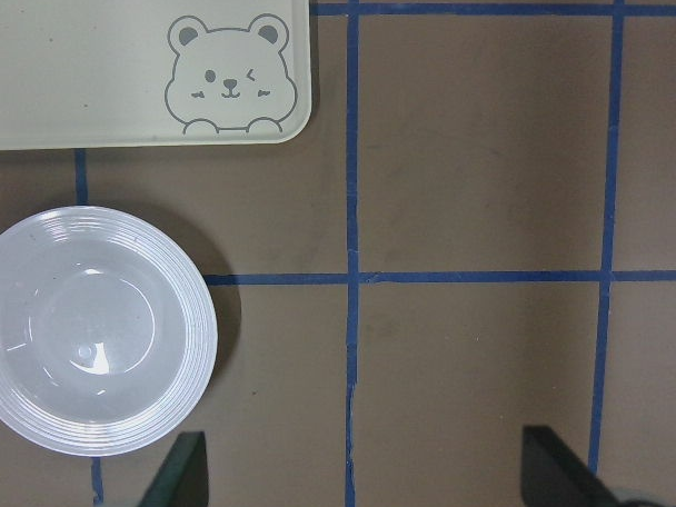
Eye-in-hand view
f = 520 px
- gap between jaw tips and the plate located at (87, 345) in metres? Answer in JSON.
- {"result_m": 0.391}
